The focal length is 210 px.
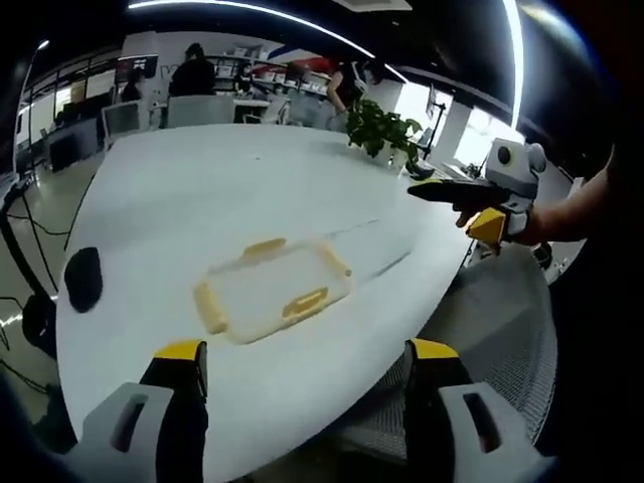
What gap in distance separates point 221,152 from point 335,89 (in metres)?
1.60

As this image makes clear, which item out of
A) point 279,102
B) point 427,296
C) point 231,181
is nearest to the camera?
point 427,296

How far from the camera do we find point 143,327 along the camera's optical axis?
16.1 centimetres

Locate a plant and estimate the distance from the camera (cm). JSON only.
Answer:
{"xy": [382, 129], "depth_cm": 80.1}

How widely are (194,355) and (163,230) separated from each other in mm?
275

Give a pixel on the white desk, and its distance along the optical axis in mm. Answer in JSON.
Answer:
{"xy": [191, 191], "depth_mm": 376}

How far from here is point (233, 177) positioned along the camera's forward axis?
1.507 ft

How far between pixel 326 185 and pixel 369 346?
1.377 ft

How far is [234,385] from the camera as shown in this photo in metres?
0.15

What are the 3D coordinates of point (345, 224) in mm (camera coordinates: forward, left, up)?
(416, -58, 38)

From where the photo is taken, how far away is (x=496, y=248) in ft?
0.70

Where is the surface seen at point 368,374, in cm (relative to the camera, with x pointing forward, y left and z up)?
(19.6, -5.7, -14.2)

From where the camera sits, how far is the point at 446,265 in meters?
0.41

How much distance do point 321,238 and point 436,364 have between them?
296 mm

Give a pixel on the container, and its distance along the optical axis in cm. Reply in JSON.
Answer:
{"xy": [273, 292], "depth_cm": 25.3}

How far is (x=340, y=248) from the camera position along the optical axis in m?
0.35

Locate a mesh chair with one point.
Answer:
(483, 343)

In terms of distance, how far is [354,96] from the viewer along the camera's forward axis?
5.333 ft

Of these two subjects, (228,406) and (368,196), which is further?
(368,196)

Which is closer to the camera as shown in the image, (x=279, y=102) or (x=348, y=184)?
(x=348, y=184)

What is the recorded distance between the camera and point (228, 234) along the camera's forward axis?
1.014ft
